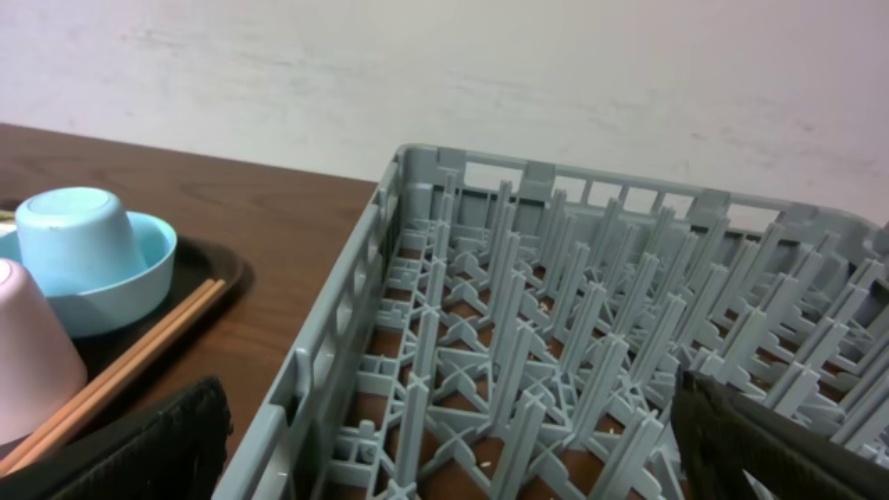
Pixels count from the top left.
Question: How distant is the grey rack located at [477, 404] from the gripper fingertips?
Answer: ~21.1 cm

Question: Would the hand remain short of the bowl located at [100, 310] following a 8.1 cm forward move along its axis?
Answer: Yes

Question: The bowl located at [100, 310], relative to the gripper: left side or right side?
Answer: Left

